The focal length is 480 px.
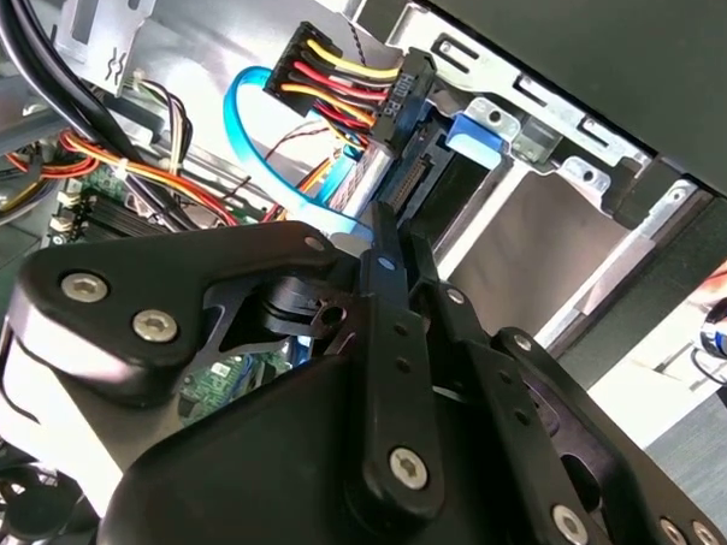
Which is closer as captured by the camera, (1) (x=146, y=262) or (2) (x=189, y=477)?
(2) (x=189, y=477)

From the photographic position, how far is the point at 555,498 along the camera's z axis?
7.0 centimetres

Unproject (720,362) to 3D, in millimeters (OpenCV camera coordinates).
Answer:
(285, 72, 381)

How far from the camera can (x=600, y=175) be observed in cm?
14.6

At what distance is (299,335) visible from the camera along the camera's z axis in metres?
0.116

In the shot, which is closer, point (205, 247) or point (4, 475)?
point (205, 247)

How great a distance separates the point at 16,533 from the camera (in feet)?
0.982

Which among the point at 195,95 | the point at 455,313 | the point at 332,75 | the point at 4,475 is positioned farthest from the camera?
the point at 4,475

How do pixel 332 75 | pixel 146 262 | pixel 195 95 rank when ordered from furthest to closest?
pixel 195 95, pixel 332 75, pixel 146 262

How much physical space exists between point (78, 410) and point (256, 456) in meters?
0.026

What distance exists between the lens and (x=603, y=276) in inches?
6.11

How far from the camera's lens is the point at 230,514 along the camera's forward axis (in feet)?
0.185

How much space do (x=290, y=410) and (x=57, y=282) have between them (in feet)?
0.131

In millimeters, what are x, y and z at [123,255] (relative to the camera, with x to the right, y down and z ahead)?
(-41, -3, 80)

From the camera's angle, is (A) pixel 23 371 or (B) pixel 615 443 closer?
(A) pixel 23 371

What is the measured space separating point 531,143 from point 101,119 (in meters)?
0.177

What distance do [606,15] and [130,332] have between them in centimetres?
12.4

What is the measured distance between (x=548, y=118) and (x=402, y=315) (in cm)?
7.4

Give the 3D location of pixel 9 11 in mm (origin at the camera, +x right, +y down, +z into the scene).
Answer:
(-116, -86, 152)

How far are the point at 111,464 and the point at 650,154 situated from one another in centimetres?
14.7

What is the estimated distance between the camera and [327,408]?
78 mm

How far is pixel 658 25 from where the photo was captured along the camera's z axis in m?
0.114

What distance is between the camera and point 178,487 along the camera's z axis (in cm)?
5.7
